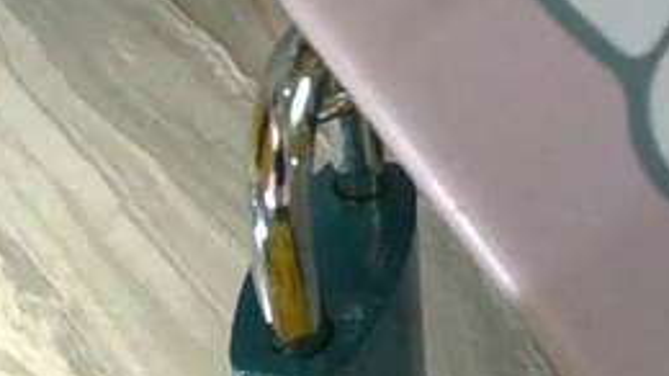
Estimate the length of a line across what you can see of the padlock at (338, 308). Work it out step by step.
True size ≈ 1.5 cm
Edges: (235, 314), (420, 304)
Size in pixels = √((420 - 235)² + (314 - 304)²) = 185 px
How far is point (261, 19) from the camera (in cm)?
12.2
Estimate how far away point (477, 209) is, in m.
0.050
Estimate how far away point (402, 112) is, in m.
0.050
